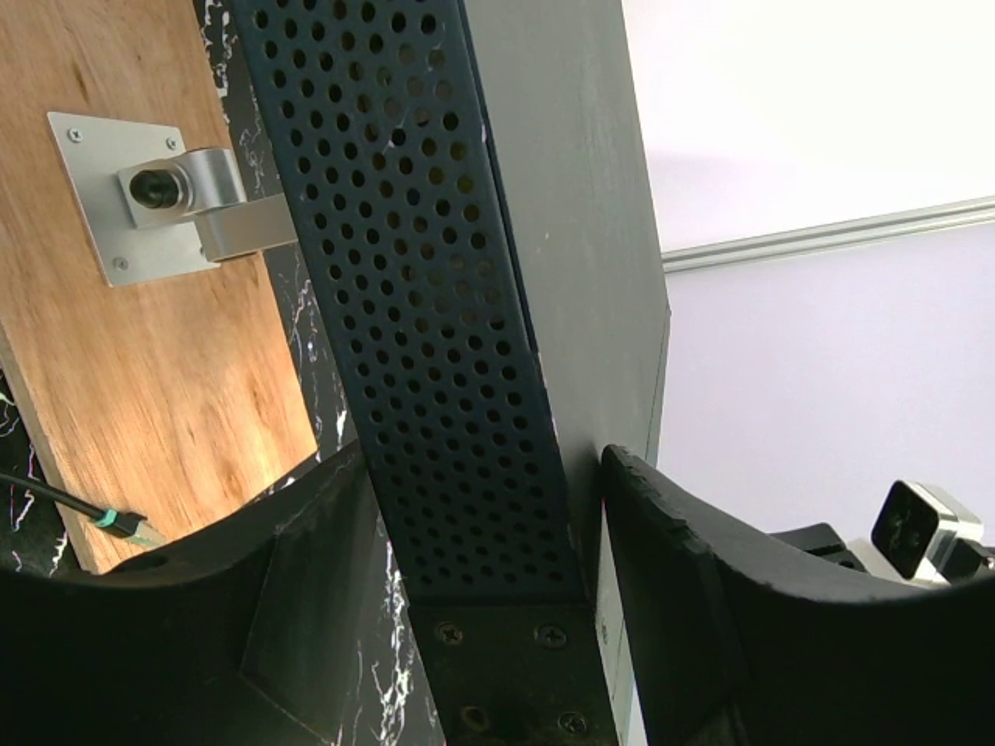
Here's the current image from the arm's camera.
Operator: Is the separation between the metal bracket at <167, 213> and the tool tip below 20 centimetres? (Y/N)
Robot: N
